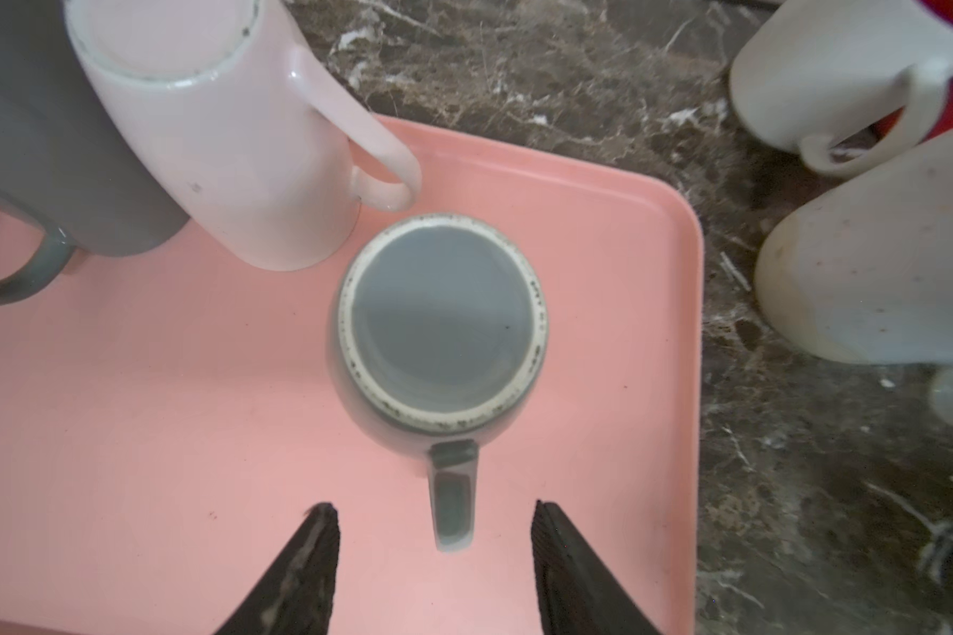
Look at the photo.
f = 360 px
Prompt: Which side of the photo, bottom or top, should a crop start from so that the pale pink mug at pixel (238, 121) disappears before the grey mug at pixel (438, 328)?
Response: top

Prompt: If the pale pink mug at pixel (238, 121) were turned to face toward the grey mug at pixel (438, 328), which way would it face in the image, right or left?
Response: right

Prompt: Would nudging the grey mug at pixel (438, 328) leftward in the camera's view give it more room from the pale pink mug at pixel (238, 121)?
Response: no

